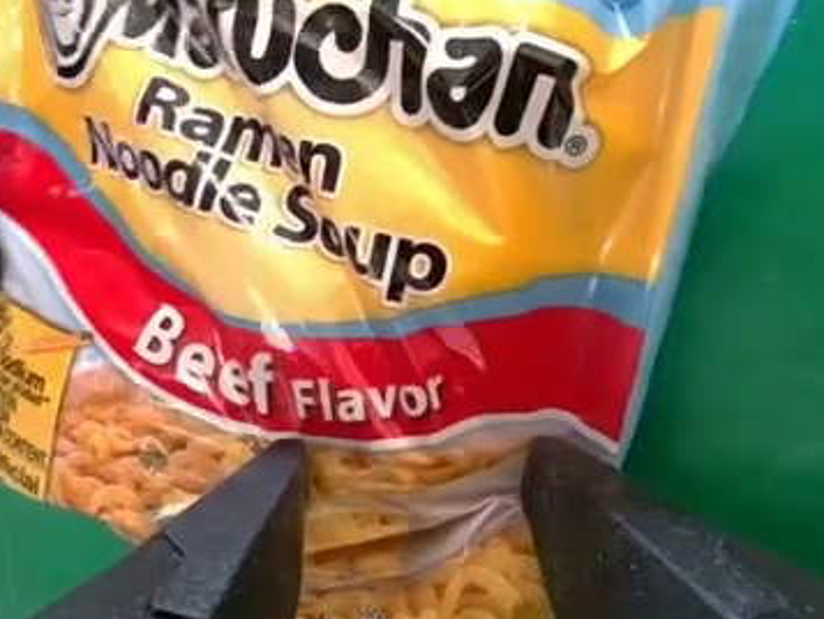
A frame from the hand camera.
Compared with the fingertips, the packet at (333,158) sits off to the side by 15 mm left.
